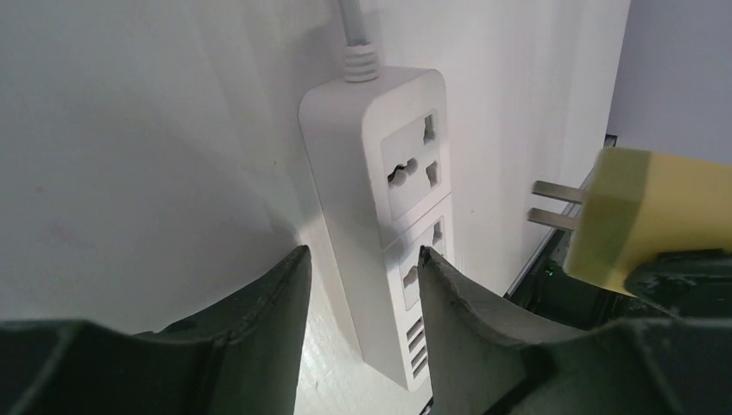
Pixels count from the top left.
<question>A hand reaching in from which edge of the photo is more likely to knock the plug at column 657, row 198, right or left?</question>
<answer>right</answer>
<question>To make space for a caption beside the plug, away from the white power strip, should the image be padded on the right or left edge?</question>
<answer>right</answer>
